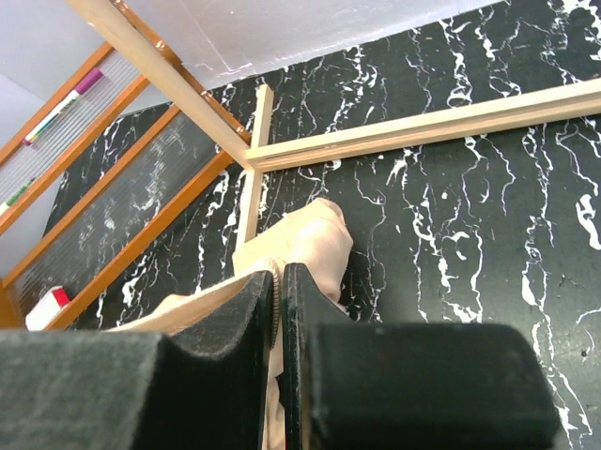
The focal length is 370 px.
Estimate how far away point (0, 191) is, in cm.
47.4
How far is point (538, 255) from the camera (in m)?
0.334
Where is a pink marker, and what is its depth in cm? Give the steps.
Pixel: (95, 74)
Opposite edges: (25, 144), (99, 70)
Size in the image = sqrt((99 - 25)^2 + (144 - 70)^2) = 105 px
Real size: about 14.1 cm
Depth = focal length * real size / size in the image = 370 * 14.1 / 105 = 49.7 cm
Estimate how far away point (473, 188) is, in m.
0.381
